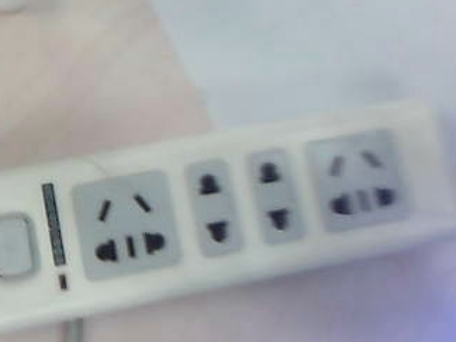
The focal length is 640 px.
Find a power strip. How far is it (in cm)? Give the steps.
Pixel: (113, 230)
Opposite edges: (169, 141), (196, 292)
Span in the image = sqrt((196 - 169)^2 + (292 - 141)^2) = 153 px
Physical span: about 5.5 cm
Distance from the camera = focal length * physical span / span in the image = 640 * 5.5 / 153 = 23.0 cm
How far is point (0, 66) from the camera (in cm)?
27.3
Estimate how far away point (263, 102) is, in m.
0.277
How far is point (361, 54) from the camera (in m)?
0.284
